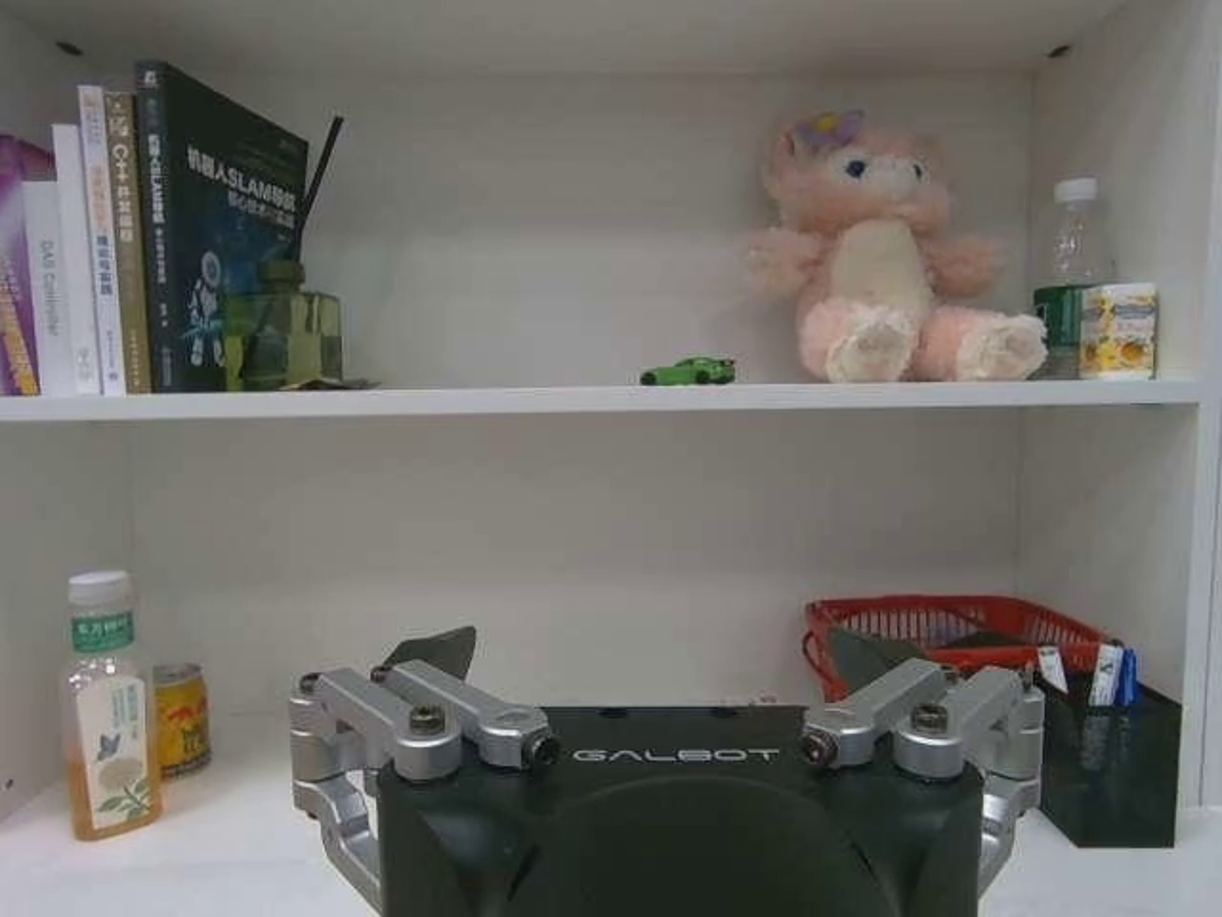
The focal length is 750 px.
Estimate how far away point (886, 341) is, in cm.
58.6
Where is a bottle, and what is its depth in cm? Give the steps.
Location: (107, 688)
Endpoints: (97, 571), (117, 834)
Apparent size = sqrt((117 - 97)^2 + (834 - 571)^2) = 264 px
Real size ≈ 20.6 cm
Distance = focal length * real size / apparent size = 750 * 20.6 / 264 = 58.5 cm
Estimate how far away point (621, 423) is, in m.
0.797
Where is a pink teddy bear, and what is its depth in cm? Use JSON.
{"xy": [867, 262], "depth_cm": 67.4}
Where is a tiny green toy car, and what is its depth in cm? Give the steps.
Location: (697, 371)
Endpoints: (646, 371), (734, 371)
Apparent size = 734 - 646 = 88 px
Real size ≈ 7.5 cm
Distance = focal length * real size / apparent size = 750 * 7.5 / 88 = 63.9 cm
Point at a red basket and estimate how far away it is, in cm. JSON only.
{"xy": [930, 621], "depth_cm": 81.6}
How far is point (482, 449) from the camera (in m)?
0.795
